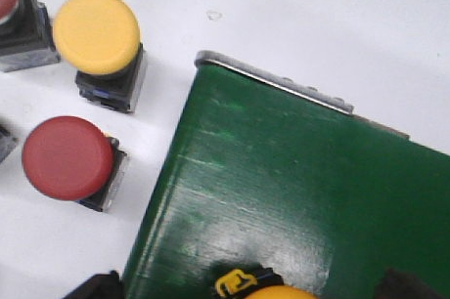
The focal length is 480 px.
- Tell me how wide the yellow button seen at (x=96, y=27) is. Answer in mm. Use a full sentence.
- A gripper closing on the yellow button seen at (x=96, y=27) needs an opening of about 38 mm.
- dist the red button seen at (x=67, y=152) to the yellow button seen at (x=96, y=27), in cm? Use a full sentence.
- A straight line from the red button seen at (x=67, y=152) to the yellow button seen at (x=96, y=27) would be 5.9 cm long.
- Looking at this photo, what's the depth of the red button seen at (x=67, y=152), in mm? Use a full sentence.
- The red button seen at (x=67, y=152) lies at roughly 215 mm from the camera.
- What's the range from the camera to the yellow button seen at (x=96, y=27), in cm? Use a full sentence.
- The yellow button seen at (x=96, y=27) is at a depth of 22.0 cm.
